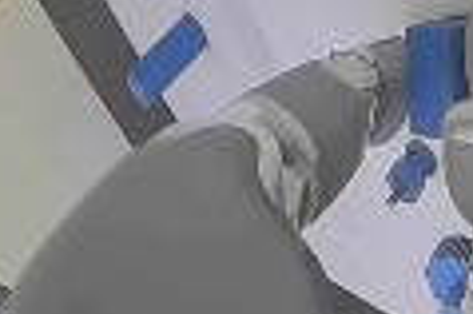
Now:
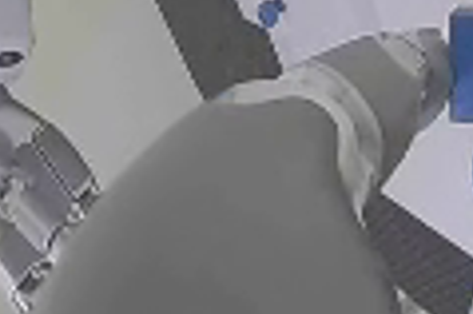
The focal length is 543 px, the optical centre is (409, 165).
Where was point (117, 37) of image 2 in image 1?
[83, 152]
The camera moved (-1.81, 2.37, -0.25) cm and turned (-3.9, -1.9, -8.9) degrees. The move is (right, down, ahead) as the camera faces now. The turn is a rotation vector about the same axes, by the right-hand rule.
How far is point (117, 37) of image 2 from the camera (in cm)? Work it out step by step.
Match in image 1: (83, 152)
Lens distortion: too large to triangulate
Depth by eye ≈ 121.7 cm
